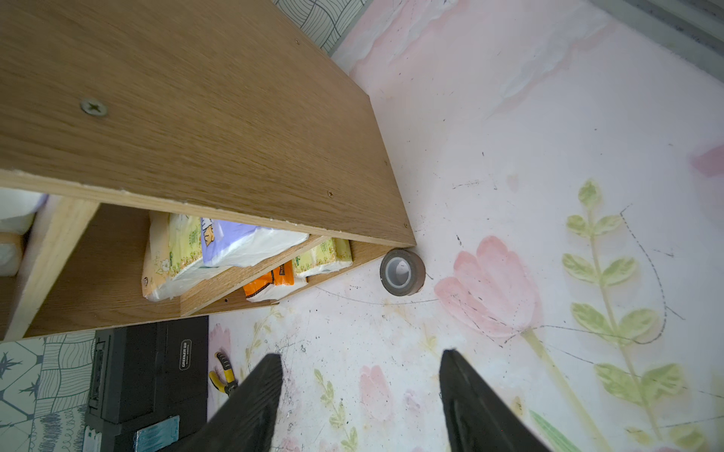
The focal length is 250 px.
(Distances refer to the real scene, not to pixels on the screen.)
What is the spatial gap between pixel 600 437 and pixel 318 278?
357mm

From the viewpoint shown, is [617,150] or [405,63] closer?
[617,150]

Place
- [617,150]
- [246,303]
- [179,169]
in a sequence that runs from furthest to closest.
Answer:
[246,303] → [617,150] → [179,169]

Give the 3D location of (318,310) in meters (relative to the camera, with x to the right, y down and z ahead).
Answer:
(-0.070, 0.147, 0.445)

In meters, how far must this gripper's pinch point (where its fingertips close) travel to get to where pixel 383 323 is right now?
0.29

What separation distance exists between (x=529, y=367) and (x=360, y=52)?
1.677 feet

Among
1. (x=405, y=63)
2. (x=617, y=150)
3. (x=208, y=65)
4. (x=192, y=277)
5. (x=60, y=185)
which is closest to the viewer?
(x=60, y=185)

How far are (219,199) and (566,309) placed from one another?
12.50 inches

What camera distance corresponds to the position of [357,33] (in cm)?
48.4

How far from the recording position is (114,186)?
0.10 meters

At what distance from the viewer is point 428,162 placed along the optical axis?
358 mm

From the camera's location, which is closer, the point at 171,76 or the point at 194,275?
the point at 171,76

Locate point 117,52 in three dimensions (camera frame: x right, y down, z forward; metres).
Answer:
(-0.119, -0.078, 0.125)

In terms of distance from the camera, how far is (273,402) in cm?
8.8

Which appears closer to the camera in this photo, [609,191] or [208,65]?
[208,65]

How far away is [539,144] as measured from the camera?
0.28 meters

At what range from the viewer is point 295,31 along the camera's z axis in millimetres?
305

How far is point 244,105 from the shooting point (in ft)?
0.60

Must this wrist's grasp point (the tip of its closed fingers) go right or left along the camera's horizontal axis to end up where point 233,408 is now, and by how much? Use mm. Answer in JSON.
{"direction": "left", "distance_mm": 34}

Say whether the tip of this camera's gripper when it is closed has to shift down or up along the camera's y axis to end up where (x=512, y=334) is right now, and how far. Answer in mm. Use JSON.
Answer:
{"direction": "down", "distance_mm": 64}

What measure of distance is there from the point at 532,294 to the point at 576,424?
11.1 centimetres

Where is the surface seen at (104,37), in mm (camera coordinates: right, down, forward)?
(-124, -83, 123)

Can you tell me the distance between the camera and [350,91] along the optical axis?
1.242 feet

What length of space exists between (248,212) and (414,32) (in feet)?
1.33

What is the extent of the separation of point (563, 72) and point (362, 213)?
0.873ft

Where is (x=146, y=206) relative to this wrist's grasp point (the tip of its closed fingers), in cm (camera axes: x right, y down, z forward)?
(-9.9, -5.7, 2.2)

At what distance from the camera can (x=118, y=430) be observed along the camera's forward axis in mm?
480
